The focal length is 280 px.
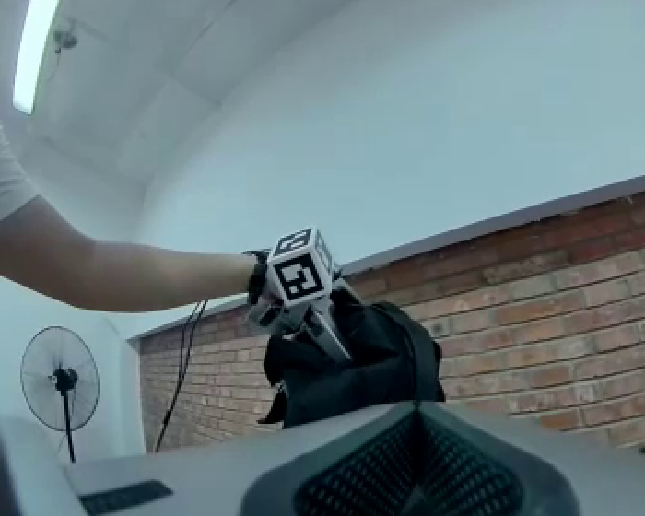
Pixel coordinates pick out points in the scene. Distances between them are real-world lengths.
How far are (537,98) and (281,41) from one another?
1.708 metres

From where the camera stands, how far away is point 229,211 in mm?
1493

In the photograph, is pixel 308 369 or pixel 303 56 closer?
pixel 308 369

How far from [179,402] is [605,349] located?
230.0 centimetres

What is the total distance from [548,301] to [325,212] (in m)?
0.751

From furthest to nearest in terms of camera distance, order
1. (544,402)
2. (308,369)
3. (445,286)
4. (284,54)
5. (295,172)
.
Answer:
(284,54)
(295,172)
(445,286)
(544,402)
(308,369)

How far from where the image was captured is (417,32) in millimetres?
913

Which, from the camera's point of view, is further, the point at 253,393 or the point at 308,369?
the point at 253,393

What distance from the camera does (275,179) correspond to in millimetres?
1257

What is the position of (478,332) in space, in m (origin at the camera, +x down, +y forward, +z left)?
(0.202, 0.635, -0.395)

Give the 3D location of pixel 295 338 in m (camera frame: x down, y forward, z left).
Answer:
(0.114, 0.410, 0.041)

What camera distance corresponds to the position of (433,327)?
73.0 centimetres

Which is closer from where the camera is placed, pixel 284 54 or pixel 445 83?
pixel 445 83

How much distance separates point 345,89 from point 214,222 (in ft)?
3.177

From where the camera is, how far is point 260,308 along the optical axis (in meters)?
0.417

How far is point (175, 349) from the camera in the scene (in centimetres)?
200.1

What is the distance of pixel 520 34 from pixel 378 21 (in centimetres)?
74.9

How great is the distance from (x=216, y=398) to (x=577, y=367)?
1.636 m

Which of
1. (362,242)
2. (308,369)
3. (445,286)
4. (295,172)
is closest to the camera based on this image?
(308,369)

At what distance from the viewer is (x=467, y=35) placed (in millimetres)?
745

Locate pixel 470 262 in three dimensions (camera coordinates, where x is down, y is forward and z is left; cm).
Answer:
(1.3, 69.3, -40.4)

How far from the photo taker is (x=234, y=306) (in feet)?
4.581

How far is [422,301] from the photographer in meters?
0.773
